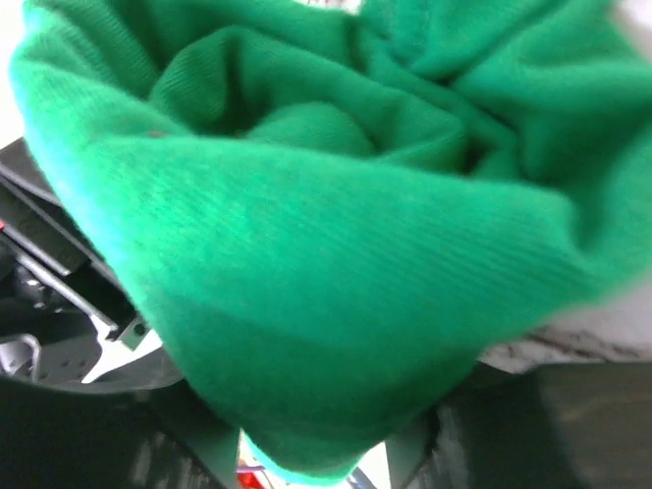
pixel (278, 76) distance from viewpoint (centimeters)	9.7
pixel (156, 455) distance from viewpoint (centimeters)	6.2
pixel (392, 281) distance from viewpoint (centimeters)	5.5
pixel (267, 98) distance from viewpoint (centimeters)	10.0
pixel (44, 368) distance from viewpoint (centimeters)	24.5
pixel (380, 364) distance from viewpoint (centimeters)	6.1
